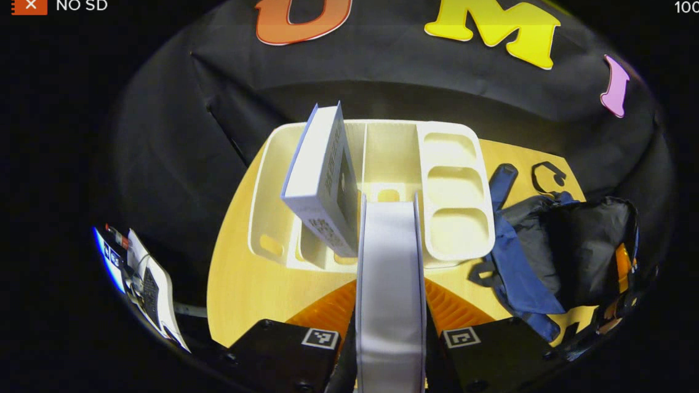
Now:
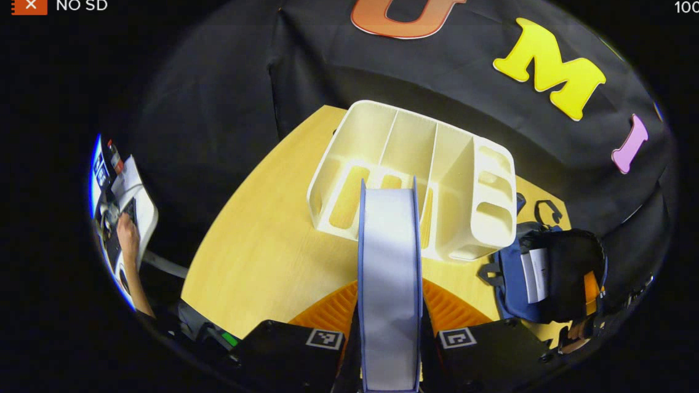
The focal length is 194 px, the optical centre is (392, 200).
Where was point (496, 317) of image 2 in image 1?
[499, 315]
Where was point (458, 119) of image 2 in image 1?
[410, 103]
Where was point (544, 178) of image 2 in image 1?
[534, 138]
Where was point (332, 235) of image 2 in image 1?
[301, 270]
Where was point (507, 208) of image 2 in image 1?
[476, 206]
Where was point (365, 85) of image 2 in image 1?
[302, 97]
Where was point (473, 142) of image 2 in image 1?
[417, 132]
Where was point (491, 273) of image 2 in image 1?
[486, 273]
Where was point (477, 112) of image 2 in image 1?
[428, 89]
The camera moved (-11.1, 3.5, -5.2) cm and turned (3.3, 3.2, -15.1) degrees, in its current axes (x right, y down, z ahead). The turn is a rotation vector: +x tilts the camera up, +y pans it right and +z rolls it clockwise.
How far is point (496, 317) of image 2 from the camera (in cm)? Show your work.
In image 1: (499, 315)
Lens distortion: too large to triangulate
Depth ≈ 33.7 cm
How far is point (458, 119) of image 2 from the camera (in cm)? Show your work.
In image 1: (410, 103)
Lens distortion: too large to triangulate
Depth ≈ 53.3 cm
